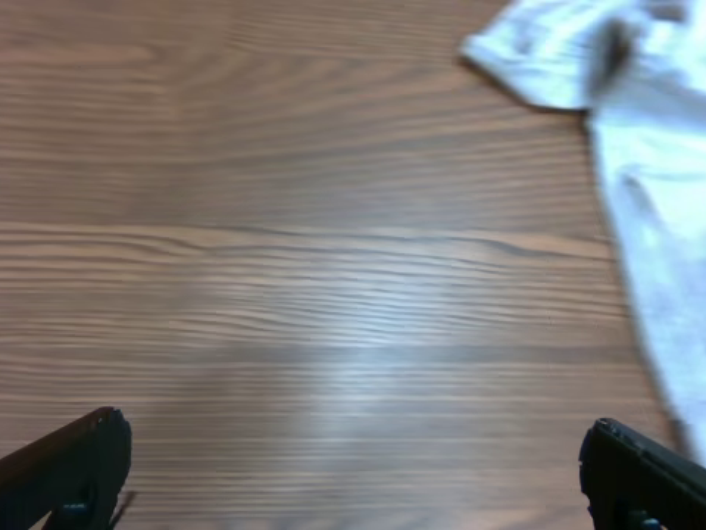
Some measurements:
The side offset from the fingertips to the cloth at (x=696, y=74) works out to 26 centimetres to the right.
In the gripper frame, the vertical correction needed to align with the cloth at (x=696, y=74) is 4 centimetres up.
Projected onto the approach axis, the distance from the fingertips to the cloth at (x=696, y=74) comes to 32 centimetres.
